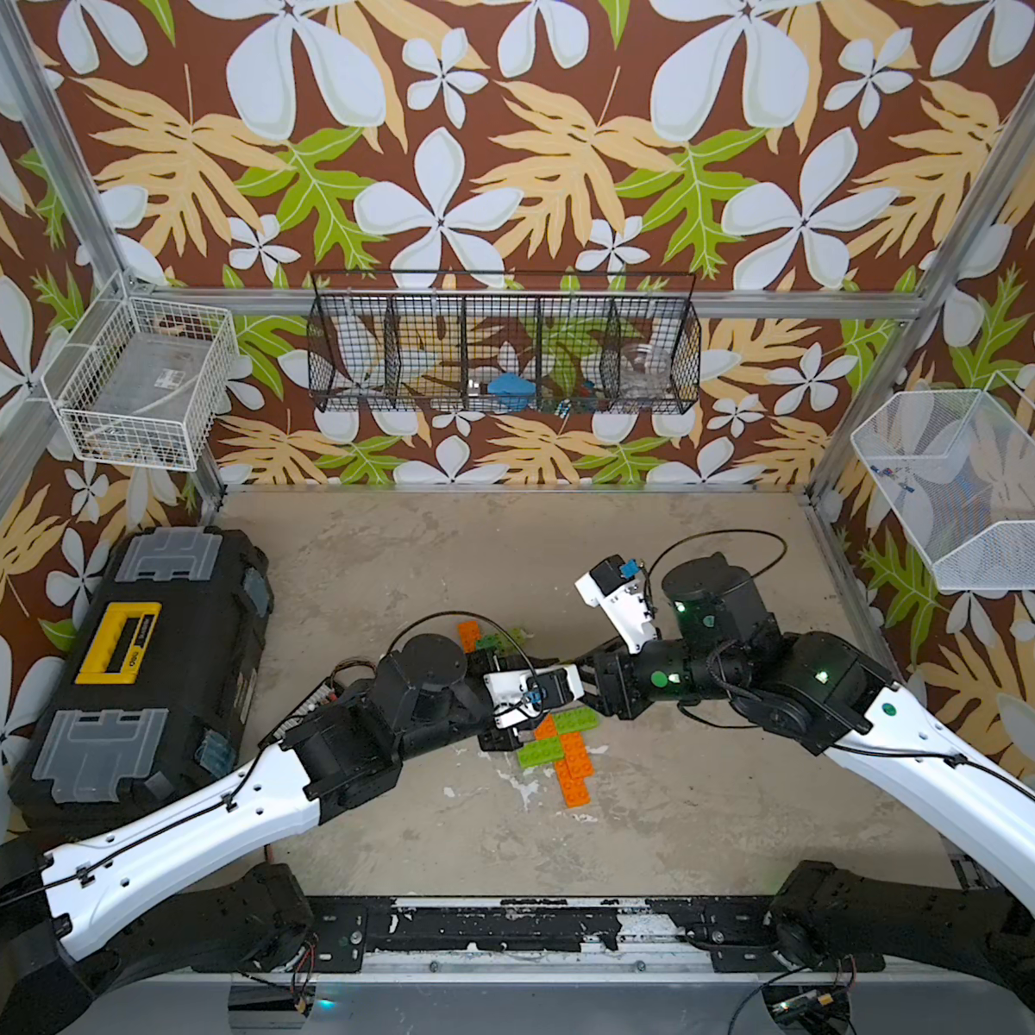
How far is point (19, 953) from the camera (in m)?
0.387
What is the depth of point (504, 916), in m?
0.778
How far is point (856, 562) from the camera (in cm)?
115.6
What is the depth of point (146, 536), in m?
0.922
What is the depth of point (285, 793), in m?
0.488
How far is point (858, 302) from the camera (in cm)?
94.9
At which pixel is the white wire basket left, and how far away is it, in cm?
(138, 383), 86.7 cm
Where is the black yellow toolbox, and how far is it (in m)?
(149, 711), 0.751 m
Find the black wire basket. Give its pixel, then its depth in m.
(593, 342), 0.988 m
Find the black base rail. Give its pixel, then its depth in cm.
(739, 933), 75.5 cm
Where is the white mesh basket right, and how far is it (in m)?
(963, 472), 0.894 m
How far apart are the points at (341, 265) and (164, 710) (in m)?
0.652
